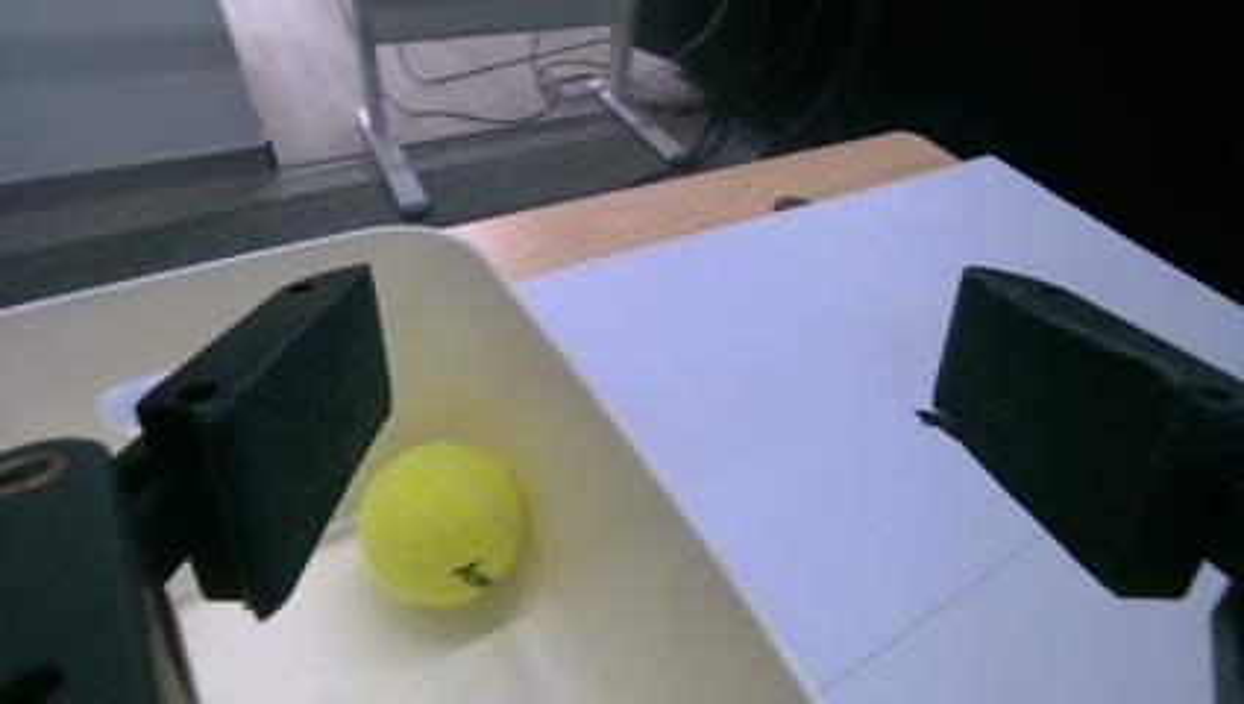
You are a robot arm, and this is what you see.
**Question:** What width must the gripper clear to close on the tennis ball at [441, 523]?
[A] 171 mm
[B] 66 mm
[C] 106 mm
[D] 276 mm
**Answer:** [B]

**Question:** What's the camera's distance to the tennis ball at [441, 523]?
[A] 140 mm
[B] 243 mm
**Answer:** [B]

